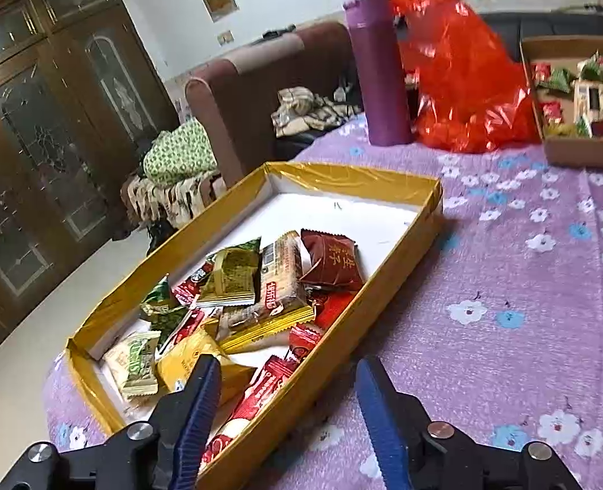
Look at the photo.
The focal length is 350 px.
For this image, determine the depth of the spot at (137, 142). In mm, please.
2924mm
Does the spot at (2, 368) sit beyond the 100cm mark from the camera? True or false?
True
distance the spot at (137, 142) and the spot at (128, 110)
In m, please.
0.322m
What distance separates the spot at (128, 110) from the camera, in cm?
279.6cm
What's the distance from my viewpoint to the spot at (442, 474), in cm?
6.3cm
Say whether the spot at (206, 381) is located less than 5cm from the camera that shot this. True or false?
False
